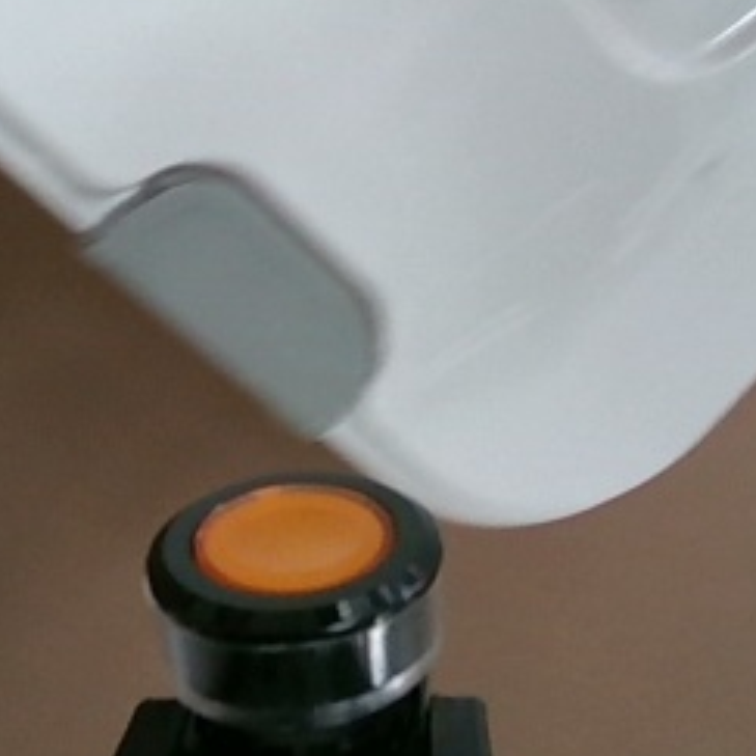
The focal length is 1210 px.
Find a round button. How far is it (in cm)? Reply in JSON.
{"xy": [284, 539], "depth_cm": 14.4}
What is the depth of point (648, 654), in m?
0.54
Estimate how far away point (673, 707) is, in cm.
55.4
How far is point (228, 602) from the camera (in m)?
0.13
